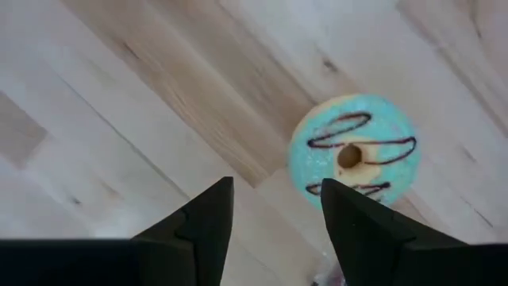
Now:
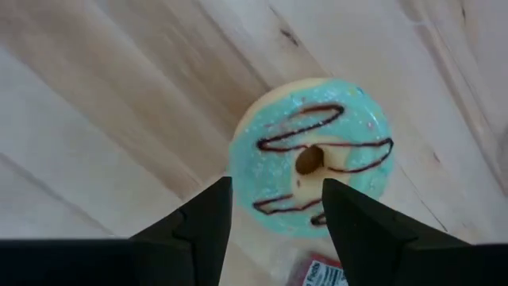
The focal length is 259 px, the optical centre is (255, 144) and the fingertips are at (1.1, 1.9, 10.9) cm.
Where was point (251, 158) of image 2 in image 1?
[303, 153]
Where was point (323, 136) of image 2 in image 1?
[356, 136]
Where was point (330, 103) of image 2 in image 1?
[360, 112]
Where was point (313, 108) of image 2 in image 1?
[347, 116]
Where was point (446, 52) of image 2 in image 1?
[466, 66]
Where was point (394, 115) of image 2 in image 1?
[423, 120]
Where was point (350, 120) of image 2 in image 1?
[377, 124]
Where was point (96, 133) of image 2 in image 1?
[195, 137]
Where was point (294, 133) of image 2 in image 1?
[333, 135]
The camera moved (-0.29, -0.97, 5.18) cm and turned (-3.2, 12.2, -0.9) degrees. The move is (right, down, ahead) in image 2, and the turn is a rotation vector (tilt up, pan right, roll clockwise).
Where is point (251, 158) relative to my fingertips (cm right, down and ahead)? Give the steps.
Match in image 1: (303, 153)
Lens distortion: small
Corrected for the turn = (303, 153) rotated by (3.2, -12.2, 0.9) degrees = (247, 139)
Disparity in y = 139 - 158 = -19 px
Pixels from centre = 139 - 144 = -5 px
Depth = (focal length * move down - pixels from centre * move ahead) / disparity = (259 * (-0.97) - (-5) * 5.18) / (-19) = (-251.23 - (-25.9)) / (-19) = -225.33 / (-19) = 11.9 cm
Right of the camera = (x - centre x) * depth / focal length = (251 - 255) * 11.9 / 259 = -0.2 cm
Down from the camera = (y - centre y) * depth / focal length = (158 - 144) * 11.9 / 259 = 0.6 cm
From the fingertips = (right, down, depth) - fingertips = (-0.2, 0.6, 11.9) - (1.1, 1.9, 10.9) = (-1.3, -1.3, 1.0) cm
Is that point where the fingertips would close? maybe
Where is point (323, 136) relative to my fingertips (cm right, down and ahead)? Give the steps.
Match in image 1: (356, 136)
Lens distortion: small
Corrected for the turn = (356, 136) rotated by (3.2, -12.2, 0.9) degrees = (297, 123)
Disparity in x = 297 - 323 = -26 px
Pixels from centre = 297 - 255 = 42 px
Depth = (focal length * move right - pixels from centre * move ahead) / disparity = (259 * (-0.29) - 42 * 5.18) / (-26) = (-75.11 - 217.56) / (-26) = -292.67 / (-26) = 11.3 cm
Right of the camera = (x - centre x) * depth / focal length = (323 - 255) * 11.3 / 259 = 3.0 cm
Down from the camera = (y - centre y) * depth / focal length = (136 - 144) * 11.3 / 259 = -0.3 cm
From the fingertips = (right, down, depth) - fingertips = (3.0, -0.3, 11.3) - (1.1, 1.9, 10.9) = (1.9, -2.2, 0.4) cm
Is that point where the fingertips would close? no
